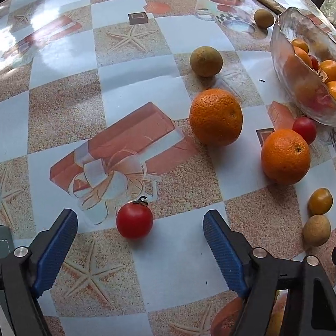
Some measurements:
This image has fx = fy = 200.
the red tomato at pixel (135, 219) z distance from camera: 106 millimeters
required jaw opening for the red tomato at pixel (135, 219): 22 millimeters
